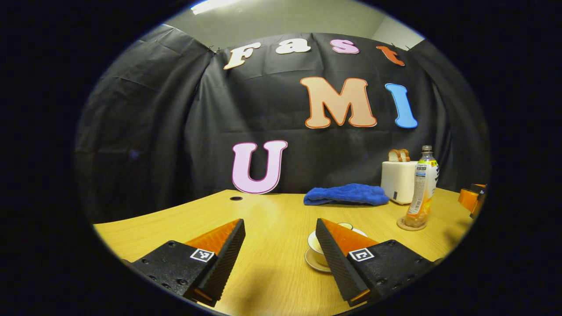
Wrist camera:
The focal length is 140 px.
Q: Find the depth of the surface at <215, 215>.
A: 36.8 centimeters
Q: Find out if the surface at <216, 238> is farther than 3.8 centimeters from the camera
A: yes
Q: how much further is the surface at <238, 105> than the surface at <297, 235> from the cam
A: 51.5 centimeters
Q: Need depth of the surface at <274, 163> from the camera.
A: 71.0 centimeters
